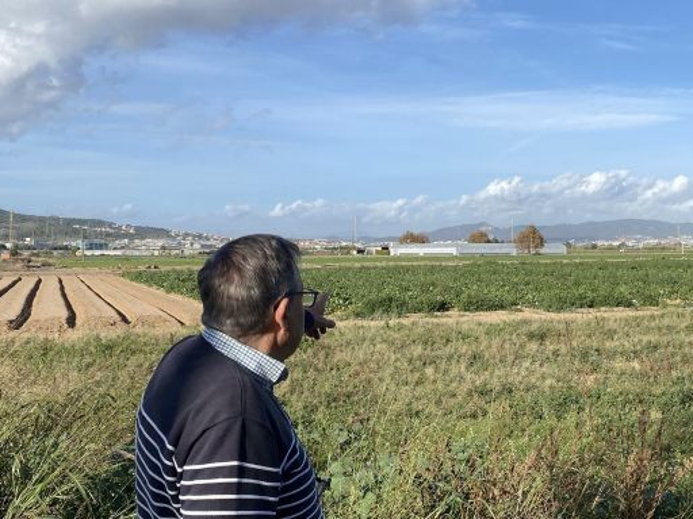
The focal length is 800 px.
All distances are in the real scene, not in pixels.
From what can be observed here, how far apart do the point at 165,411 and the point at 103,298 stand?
116 feet

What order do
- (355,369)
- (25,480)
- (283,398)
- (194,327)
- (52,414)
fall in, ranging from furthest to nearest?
(194,327) > (355,369) > (283,398) > (52,414) > (25,480)

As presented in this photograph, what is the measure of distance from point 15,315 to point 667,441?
22644 mm

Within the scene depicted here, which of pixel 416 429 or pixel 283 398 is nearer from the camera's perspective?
pixel 416 429

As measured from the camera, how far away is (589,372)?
12.5 metres

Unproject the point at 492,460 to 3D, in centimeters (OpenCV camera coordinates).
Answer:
(75, 103, 409)

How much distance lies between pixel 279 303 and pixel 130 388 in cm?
688

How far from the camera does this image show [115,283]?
5148 cm

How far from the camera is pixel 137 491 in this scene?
2316 millimetres

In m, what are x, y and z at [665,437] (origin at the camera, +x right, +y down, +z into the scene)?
(3.15, 1.76, 7.81)

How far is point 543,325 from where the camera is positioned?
1931cm

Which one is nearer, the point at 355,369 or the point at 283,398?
the point at 283,398

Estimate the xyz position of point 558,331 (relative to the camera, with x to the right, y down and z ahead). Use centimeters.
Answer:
(471, 161, 1770)

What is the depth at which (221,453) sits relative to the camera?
1.78 metres

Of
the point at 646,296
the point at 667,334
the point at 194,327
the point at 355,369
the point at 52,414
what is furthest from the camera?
the point at 646,296

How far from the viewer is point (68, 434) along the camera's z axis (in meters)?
4.90

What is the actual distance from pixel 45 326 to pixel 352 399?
46.8 ft

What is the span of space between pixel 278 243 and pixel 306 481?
615mm

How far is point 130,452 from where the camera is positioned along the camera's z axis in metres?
4.74

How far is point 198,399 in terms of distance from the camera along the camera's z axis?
1849mm

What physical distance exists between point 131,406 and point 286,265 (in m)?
5.24

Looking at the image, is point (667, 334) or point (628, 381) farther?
point (667, 334)

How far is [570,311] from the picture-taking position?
25.6 meters
